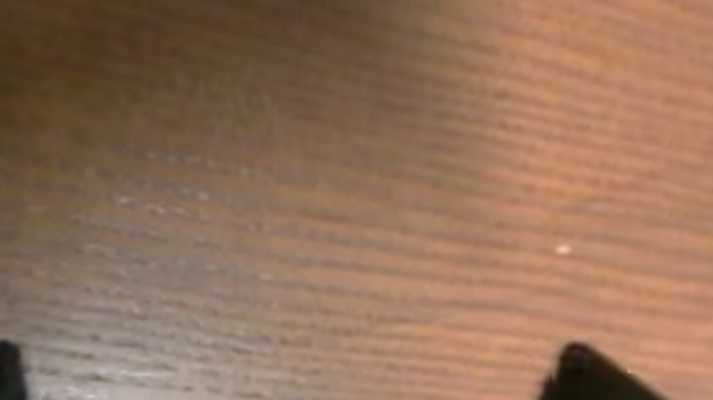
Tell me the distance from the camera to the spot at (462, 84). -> 0.165 m
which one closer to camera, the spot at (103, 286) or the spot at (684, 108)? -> the spot at (103, 286)
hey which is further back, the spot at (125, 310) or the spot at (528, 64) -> the spot at (528, 64)
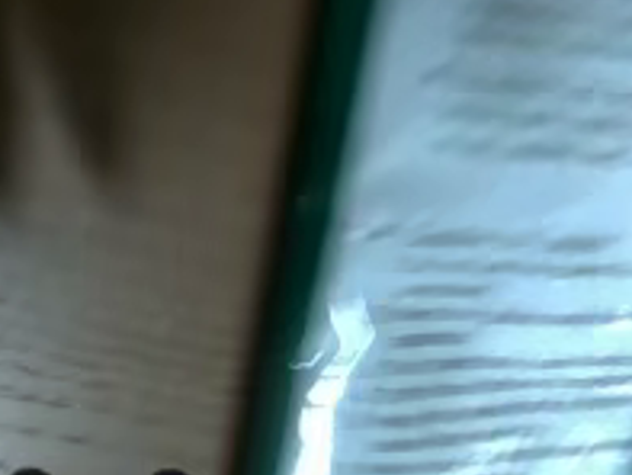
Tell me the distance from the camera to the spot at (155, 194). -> 0.122 m
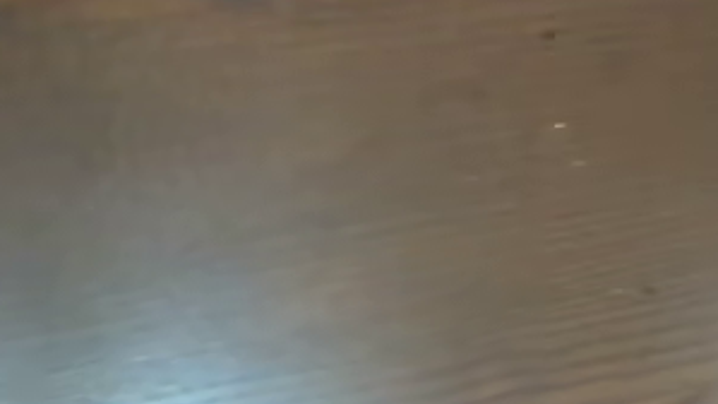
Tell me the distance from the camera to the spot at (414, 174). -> 0.283 m
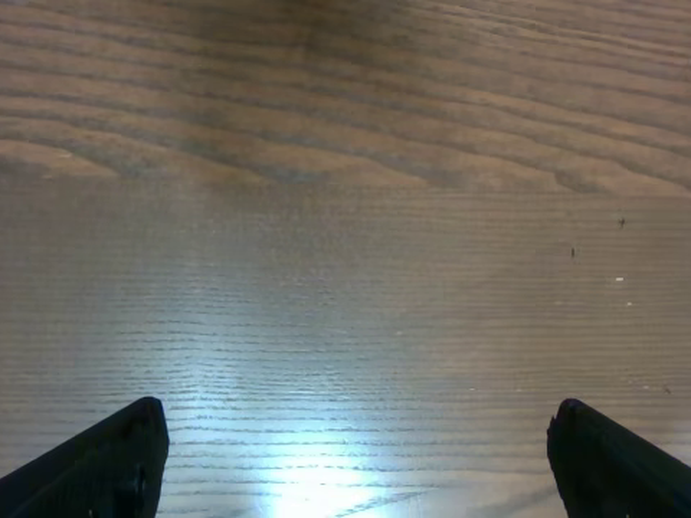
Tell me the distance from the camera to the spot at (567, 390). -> 0.290 m
